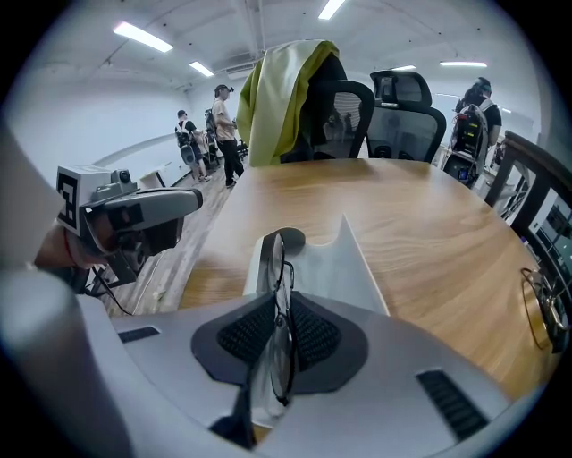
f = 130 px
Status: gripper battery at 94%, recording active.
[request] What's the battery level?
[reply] The gripper battery is at 94%.
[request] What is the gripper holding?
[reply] A pair of glasses.
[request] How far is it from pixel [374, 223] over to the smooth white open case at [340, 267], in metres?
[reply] approximately 0.105 m
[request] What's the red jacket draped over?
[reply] It's yellow-green, not red; it's over a chair.
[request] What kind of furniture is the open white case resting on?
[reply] A wooden table.
